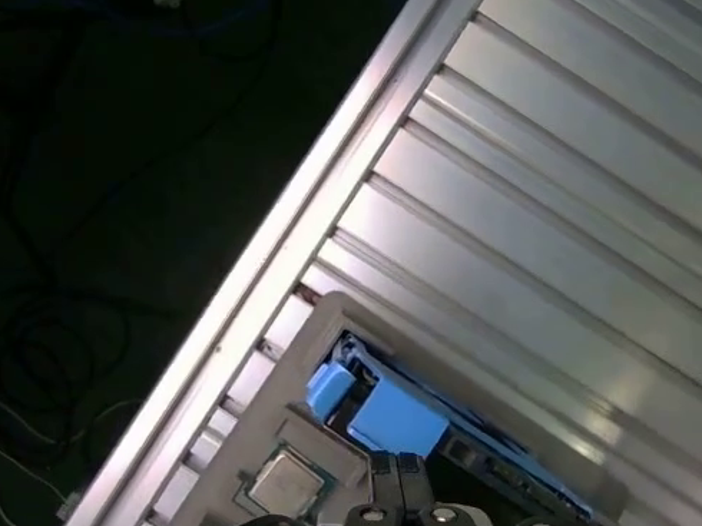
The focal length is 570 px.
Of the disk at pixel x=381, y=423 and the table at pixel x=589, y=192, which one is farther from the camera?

the table

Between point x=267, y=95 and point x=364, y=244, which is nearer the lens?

point x=364, y=244

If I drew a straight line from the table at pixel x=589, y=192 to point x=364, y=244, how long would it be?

5.6 inches

